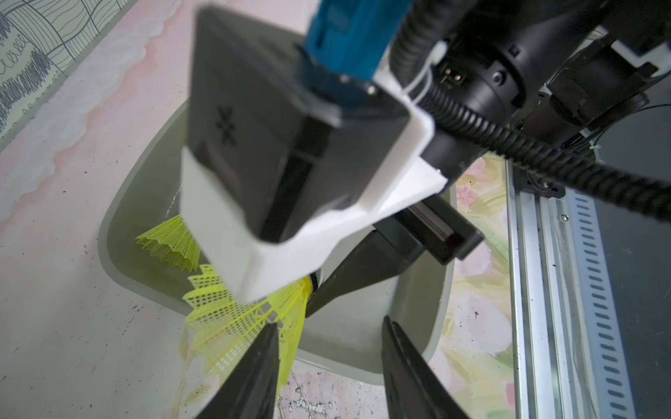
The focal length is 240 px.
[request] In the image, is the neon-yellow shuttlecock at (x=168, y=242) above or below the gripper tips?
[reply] Above
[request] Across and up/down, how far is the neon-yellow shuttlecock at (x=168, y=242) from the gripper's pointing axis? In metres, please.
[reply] 0.163 metres left, 0.052 metres down
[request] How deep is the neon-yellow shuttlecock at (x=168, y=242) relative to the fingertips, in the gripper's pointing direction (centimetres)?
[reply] Approximately 13.4 centimetres
